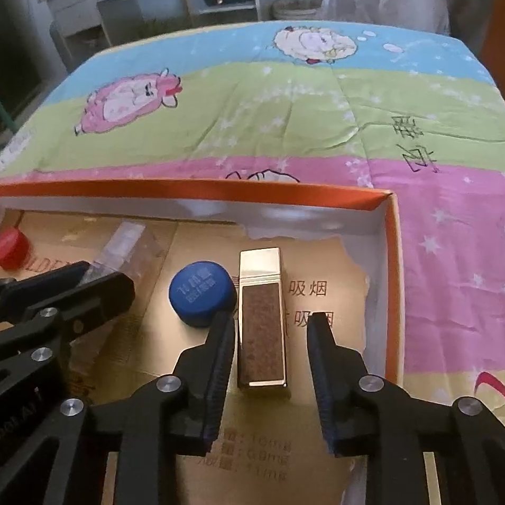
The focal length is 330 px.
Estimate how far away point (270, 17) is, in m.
1.314
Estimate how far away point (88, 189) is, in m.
0.168
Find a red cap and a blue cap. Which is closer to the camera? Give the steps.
Red cap: at (10, 250), depth ≈ 16.9 cm
Blue cap: at (201, 291), depth ≈ 13.6 cm
Compare the depths: 13.6 < 16.9
Closer to the camera: blue cap
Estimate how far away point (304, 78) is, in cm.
25.5
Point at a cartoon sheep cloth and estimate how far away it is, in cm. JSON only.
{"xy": [125, 100], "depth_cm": 27.8}
